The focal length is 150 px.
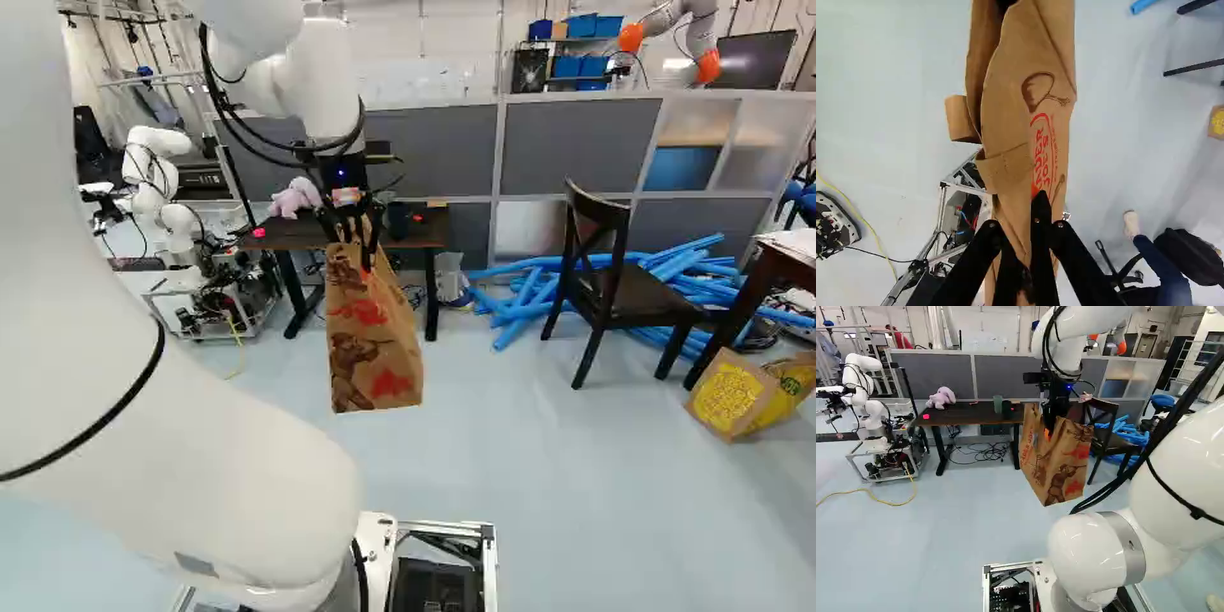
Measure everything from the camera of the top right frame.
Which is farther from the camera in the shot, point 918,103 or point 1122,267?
point 1122,267

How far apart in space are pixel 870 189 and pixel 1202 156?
2.64 metres

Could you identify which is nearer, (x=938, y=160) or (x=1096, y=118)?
(x=1096, y=118)

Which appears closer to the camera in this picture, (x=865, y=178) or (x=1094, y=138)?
(x=1094, y=138)

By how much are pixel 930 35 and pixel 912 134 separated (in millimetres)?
652

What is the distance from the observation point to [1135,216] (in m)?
1.21

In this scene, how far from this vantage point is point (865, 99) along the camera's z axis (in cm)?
109.4

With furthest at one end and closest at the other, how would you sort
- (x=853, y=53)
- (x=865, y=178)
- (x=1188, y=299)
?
(x=865, y=178), (x=853, y=53), (x=1188, y=299)

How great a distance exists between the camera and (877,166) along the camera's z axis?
1.23 m

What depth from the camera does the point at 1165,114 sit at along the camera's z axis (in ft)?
3.33

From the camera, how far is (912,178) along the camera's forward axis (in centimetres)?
125.1

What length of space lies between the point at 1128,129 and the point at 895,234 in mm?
2164

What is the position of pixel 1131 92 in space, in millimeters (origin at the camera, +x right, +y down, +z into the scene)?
(729, -394, 992)

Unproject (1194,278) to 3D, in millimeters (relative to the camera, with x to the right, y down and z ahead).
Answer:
(1217, 878, 940)

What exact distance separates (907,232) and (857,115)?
1055mm

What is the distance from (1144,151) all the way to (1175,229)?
33.33 inches

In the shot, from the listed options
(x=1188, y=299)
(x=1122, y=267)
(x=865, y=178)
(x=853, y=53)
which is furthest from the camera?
(x=1122, y=267)

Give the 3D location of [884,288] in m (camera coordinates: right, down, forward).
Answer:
(-1.543, 1.534, 1.674)

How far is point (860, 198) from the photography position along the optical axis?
132.4cm

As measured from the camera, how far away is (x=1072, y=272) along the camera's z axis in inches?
3.80

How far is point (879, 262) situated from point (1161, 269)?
8.059 feet

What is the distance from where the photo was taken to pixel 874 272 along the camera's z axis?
159.7 centimetres

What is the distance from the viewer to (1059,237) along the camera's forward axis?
114 mm
